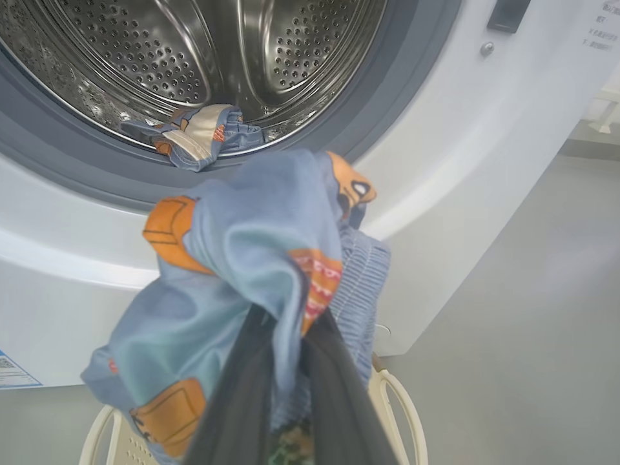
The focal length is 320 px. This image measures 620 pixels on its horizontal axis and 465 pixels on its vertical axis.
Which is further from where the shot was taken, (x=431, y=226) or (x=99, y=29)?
(x=99, y=29)

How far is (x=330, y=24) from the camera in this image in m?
0.531

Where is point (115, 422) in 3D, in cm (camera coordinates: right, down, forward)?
(-18.9, 18.5, 28.5)

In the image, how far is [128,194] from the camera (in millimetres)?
243

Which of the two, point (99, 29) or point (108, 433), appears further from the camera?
point (99, 29)

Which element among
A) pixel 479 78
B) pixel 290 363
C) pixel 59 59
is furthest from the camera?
pixel 59 59

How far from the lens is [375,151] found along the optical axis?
0.262 m

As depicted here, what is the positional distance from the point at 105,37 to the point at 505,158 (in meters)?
0.563

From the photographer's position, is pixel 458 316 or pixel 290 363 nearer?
pixel 290 363

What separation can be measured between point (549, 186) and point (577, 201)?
0.319 feet

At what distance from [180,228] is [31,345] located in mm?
363

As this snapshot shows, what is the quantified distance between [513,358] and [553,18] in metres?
0.550

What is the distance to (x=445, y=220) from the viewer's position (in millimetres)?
303

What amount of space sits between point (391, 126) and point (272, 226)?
207 millimetres

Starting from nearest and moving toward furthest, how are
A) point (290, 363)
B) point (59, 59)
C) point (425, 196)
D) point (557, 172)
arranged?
1. point (290, 363)
2. point (425, 196)
3. point (59, 59)
4. point (557, 172)

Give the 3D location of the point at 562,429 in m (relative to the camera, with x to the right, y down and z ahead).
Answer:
(0.396, 0.307, 0.474)

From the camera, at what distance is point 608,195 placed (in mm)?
1143

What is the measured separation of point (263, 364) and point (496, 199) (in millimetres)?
300

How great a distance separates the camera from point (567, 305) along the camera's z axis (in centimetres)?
68.8

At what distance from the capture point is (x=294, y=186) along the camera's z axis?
0.080 meters

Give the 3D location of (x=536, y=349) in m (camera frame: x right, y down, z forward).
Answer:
(0.423, 0.220, 0.585)

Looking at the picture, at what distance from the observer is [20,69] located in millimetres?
230

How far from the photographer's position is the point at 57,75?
40.9 centimetres
